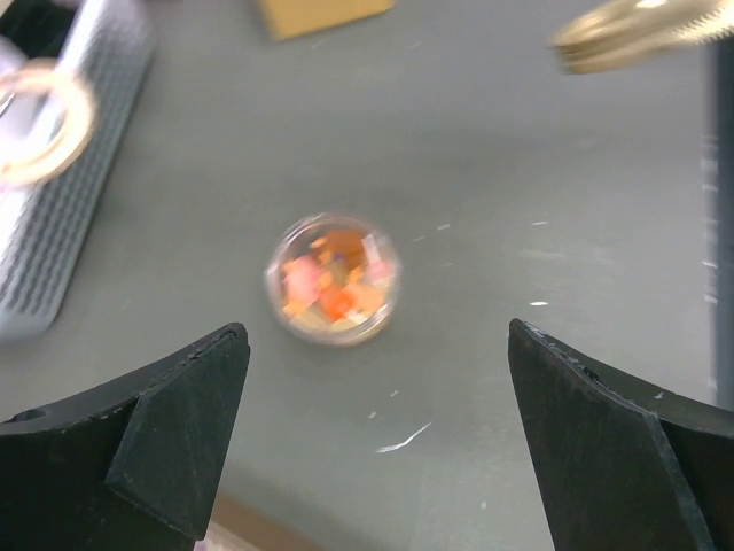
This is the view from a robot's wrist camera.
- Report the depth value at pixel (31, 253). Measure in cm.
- around 30 centimetres
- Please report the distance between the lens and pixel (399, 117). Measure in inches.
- around 15 inches
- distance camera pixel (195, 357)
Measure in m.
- around 0.11 metres
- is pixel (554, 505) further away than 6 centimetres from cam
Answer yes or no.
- yes
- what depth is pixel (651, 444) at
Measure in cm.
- around 7 centimetres
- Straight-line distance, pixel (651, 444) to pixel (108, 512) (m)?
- around 0.09 metres
